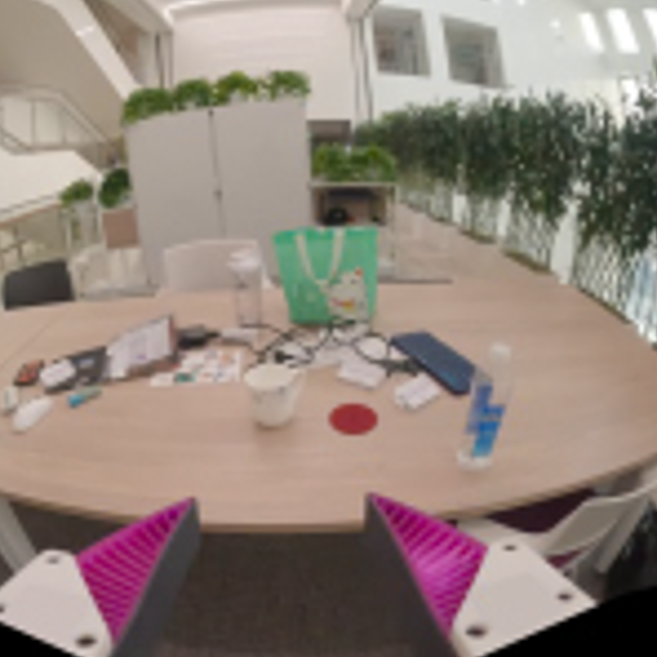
Q1. What distance is there between the white planter wall near <219, 162> and the white cup near <273, 392>? Give it in m. Digits only.
A1. 2.91

Q2. Distance of the spot at <548, 241> from the lens? Give it in m. Digits only.
A2. 2.80

Q3. the white planter wall near <219, 162> further from lens than the long oval wooden table near <539, 423>
(yes/no)
A3. Yes

Q4. Which one is closer to the lens, the spot at <59, 162> or the spot at <42, 312>, in this image?
A4. spot at <42, 312>

Q5. Are the camera and the white cup near <273, 392> separated by more than 0.5 meters? (yes/no)
A5. Yes

Q6. Please tell me the depth of the spot at <82, 463> as seen from the camera. Give it in m. Digits only.
A6. 0.57

Q7. Which sits closer to the camera, the spot at <428, 122> or the spot at <201, 51>, in this frame?
A7. spot at <428, 122>

Q8. How far does the camera sit from the spot at <539, 108>? Give it in m. Digits only.
A8. 2.36

